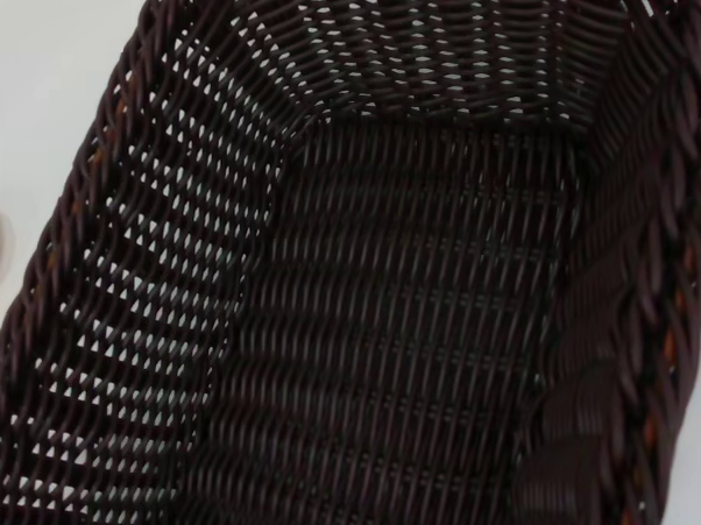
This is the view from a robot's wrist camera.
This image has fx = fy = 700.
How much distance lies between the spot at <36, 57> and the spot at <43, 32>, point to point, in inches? 0.8 inches
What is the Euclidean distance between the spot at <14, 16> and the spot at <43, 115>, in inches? 3.7 inches
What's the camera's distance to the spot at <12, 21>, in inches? 19.9 inches
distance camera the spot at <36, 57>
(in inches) 19.2 inches
